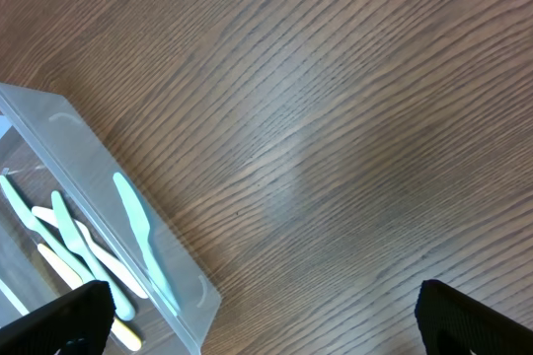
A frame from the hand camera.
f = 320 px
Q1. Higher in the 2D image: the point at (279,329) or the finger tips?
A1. The finger tips.

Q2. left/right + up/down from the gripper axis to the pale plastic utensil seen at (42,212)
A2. Left by 26.1 cm and down by 12.5 cm.

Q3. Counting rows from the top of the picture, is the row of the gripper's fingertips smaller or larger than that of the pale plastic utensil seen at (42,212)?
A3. Larger.

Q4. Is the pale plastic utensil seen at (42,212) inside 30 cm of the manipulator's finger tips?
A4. No.

